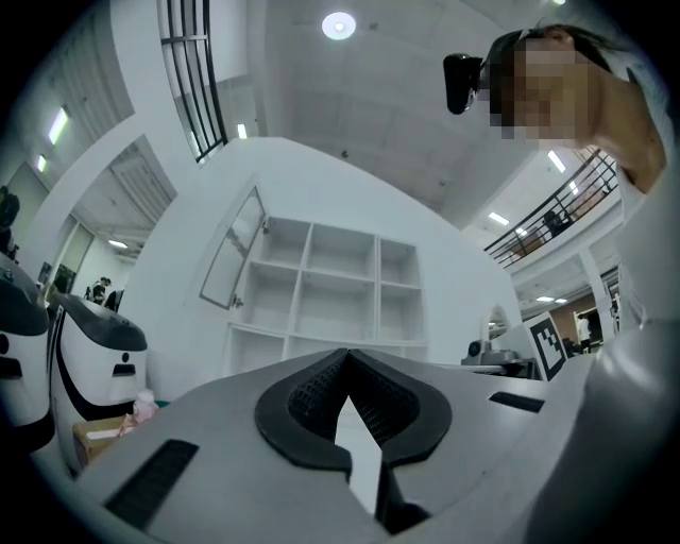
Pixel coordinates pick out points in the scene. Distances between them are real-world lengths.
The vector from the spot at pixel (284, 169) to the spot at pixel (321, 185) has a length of 0.48 meters.
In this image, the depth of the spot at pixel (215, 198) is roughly 1.18 meters.
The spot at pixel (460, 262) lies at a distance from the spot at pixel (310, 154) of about 2.05 meters.
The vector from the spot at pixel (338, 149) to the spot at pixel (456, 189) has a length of 3.63 meters.
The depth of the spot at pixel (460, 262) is 1.33 meters.
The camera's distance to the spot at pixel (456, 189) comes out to 3.96 meters.
